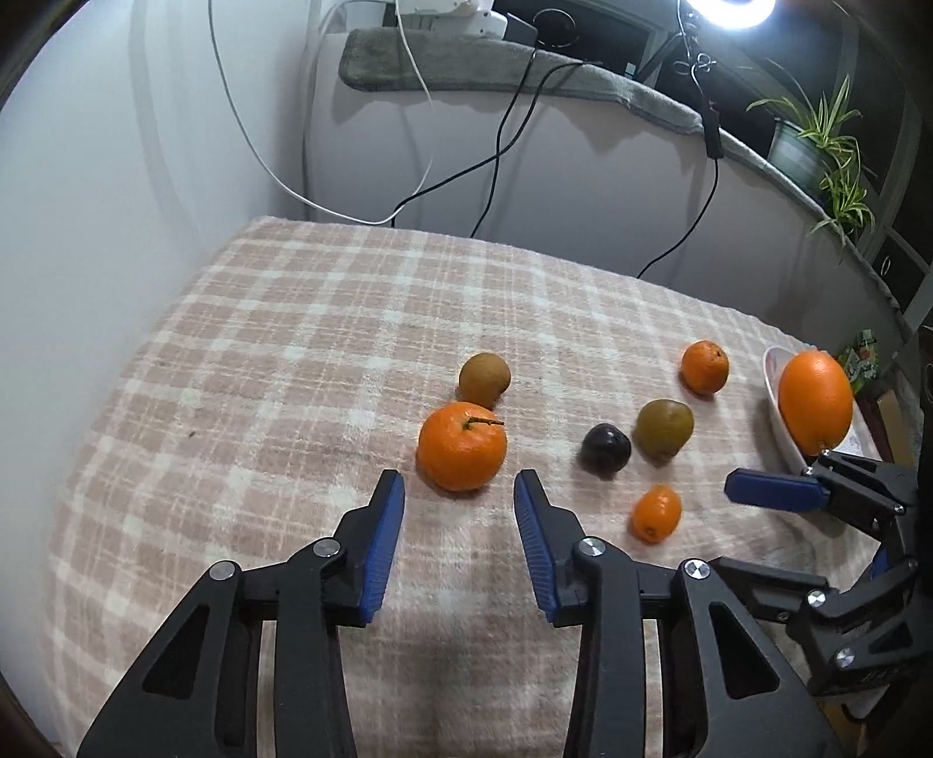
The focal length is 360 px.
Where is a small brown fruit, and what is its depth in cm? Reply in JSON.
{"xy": [484, 375], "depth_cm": 17.0}
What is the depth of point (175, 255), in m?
0.18
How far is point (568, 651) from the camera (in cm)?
10.7
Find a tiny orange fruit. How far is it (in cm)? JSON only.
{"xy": [461, 441], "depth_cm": 13.5}
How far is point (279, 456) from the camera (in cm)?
14.3
